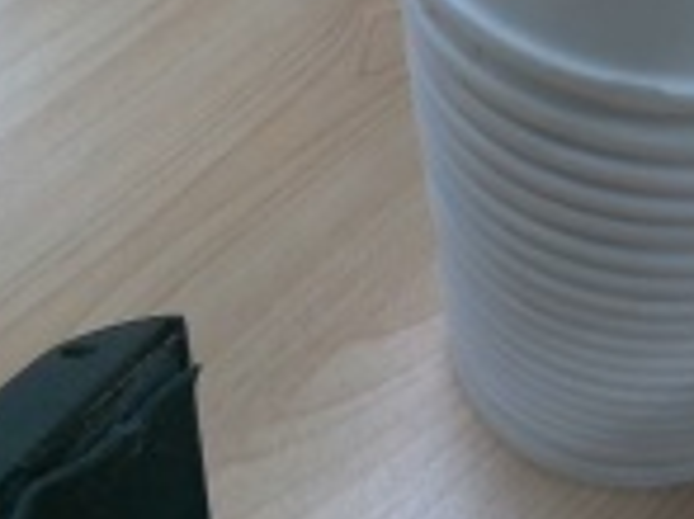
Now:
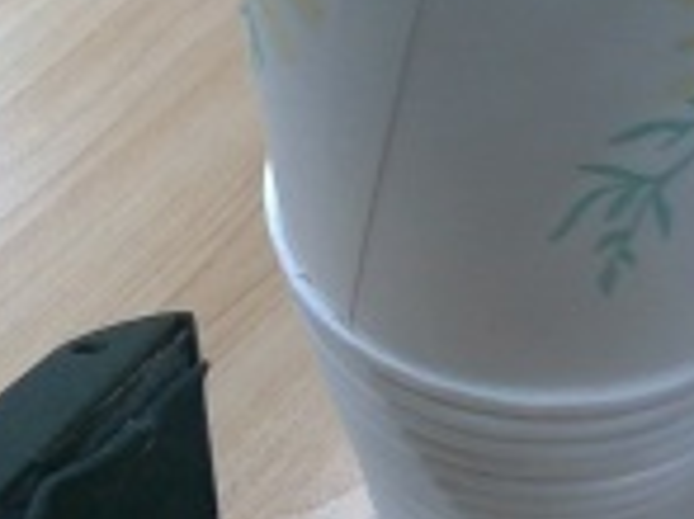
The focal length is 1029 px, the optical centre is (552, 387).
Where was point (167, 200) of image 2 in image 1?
[248, 43]
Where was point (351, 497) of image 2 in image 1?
[425, 326]
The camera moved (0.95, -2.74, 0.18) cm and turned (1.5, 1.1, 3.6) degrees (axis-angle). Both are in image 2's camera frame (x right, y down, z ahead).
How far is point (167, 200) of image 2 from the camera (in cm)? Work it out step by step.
In image 1: (248, 43)
Lens distortion: small
Corrected for the turn = (248, 43) rotated by (-1.5, -1.1, -3.6) degrees = (209, 91)
Shift in y = 91 − 200 = -109 px
Pixels from centre = 91 − 387 = -296 px
Depth = (focal length × move down − pixels from centre × move ahead) ÷ shift = (1029 × (-2.74) − (-296) × 0.18) ÷ (-109) = (-2819.46 − (-53.28)) ÷ (-109) = -2766.18 ÷ (-109) = 25.4 cm
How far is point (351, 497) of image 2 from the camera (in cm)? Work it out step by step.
In image 1: (425, 326)
Lens distortion: small
Corrected for the turn = (425, 326) rotated by (-1.5, -1.1, -3.6) degrees = (402, 362)
Shift in y = 362 − 497 = -135 px
Pixels from centre = 362 − 387 = -25 px
Depth = (focal length × move down − pixels from centre × move ahead) ÷ shift = (1029 × (-2.74) − (-25) × 0.18) ÷ (-135) = (-2819.46 − (-4.5)) ÷ (-135) = -2814.96 ÷ (-135) = 20.9 cm
